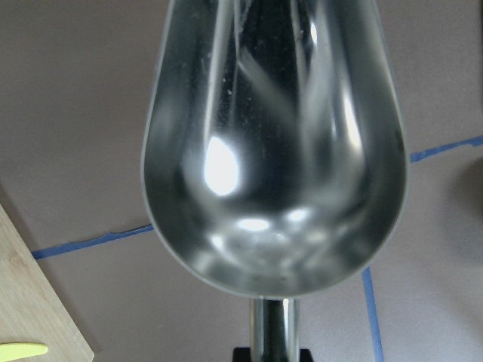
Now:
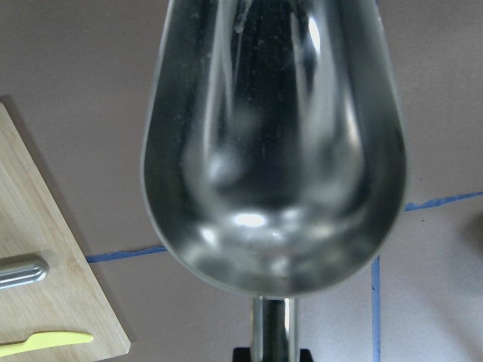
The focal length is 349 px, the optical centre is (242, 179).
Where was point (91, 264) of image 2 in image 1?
[39, 260]
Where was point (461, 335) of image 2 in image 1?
[470, 316]
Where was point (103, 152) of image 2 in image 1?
[39, 126]
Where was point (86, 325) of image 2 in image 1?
[38, 333]
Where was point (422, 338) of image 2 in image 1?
[426, 322]
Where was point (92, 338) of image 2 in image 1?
[46, 349]
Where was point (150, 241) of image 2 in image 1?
[103, 229]
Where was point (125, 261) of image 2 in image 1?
[77, 253]
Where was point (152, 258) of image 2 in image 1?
[107, 247]
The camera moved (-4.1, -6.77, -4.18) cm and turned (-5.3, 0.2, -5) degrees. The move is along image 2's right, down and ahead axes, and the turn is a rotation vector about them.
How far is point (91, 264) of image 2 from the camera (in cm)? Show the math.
Same point in image 1: (39, 260)
Lens distortion: small
Without the rotation = (39, 260) rotated by (5.3, -0.2, 5) degrees = (36, 209)
Shift in x = 36 - 91 = -55 px
Pixels from centre = 36 - 242 = -206 px
Depth = (focal length * move right - pixels from centre * move ahead) / shift = (349 * (-4.1) - (-206) * (-4.18)) / (-55) = (-1430.9 - 861.08) / (-55) = -2291.98 / (-55) = 41.7 cm
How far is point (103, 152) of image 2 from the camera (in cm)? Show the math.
Same point in image 1: (39, 126)
Lens distortion: small
Without the rotation = (39, 126) rotated by (5.3, -0.2, 5) degrees = (40, 74)
Shift in y = 74 - 152 = -78 px
Pixels from centre = 74 - 179 = -105 px
Depth = (focal length * move down - pixels from centre * move ahead) / shift = (349 * (-6.77) - (-105) * (-4.18)) / (-78) = (-2362.73 - 438.9) / (-78) = -2801.63 / (-78) = 35.9 cm
